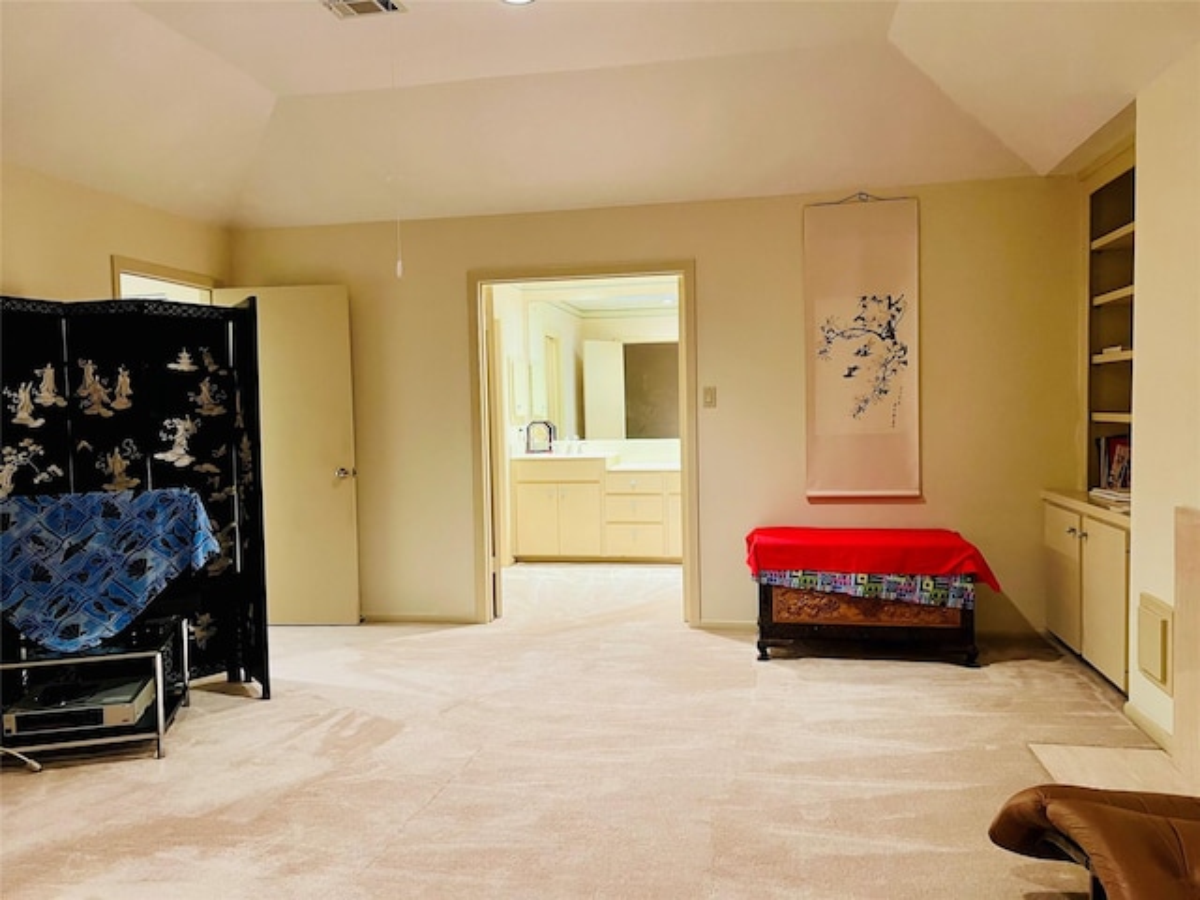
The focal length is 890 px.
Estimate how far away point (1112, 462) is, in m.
4.117
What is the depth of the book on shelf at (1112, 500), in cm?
375.9
